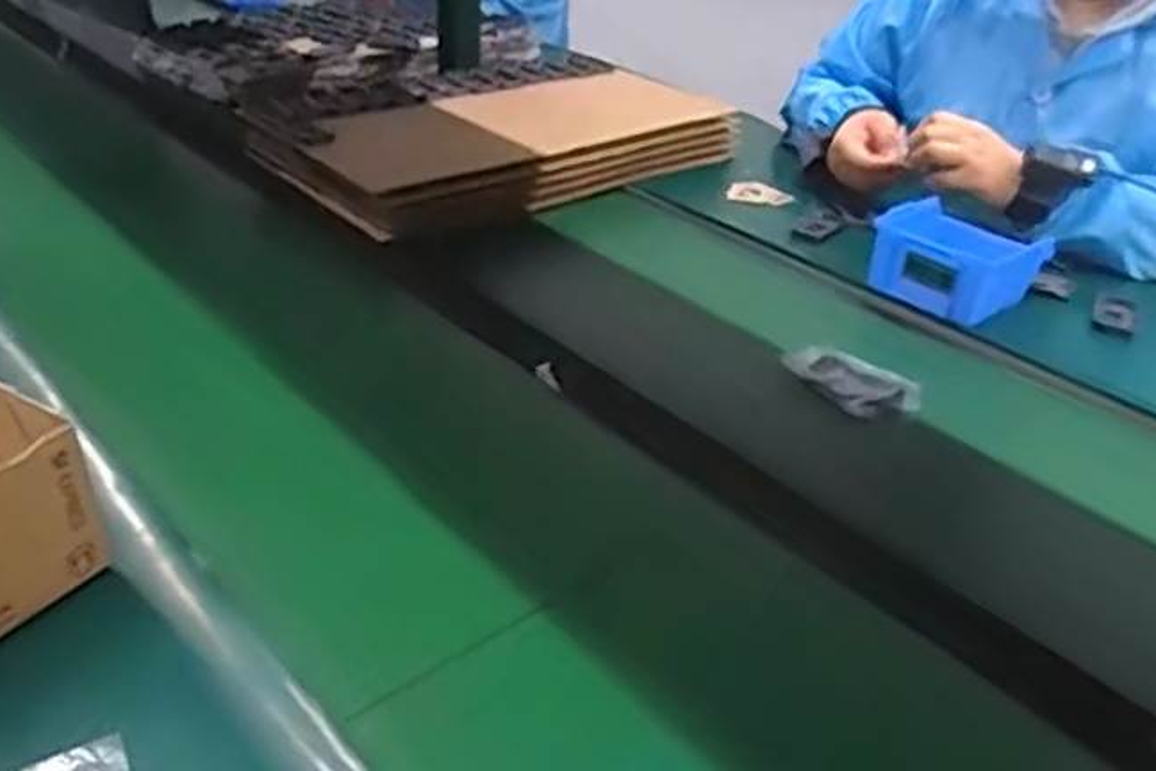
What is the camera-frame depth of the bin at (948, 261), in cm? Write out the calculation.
Edge pixels: (874, 220), (1034, 280)
True span across the view: about 15.5 cm
Apparent span = sqrt((1034 - 874)^2 + (280 - 220)^2) = 171 px
Focal length: about 1040 px
Distance from the camera = focal length * true span / apparent span = 1040 * 15.5 / 171 = 94.3 cm
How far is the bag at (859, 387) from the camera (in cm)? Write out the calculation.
Edge pixels: (781, 356), (916, 412)
True span across the view: about 11.5 cm
Apparent span = sqrt((916 - 781)^2 + (412 - 356)^2) = 146 px
Distance from the camera = focal length * true span / apparent span = 1040 * 11.5 / 146 = 81.9 cm
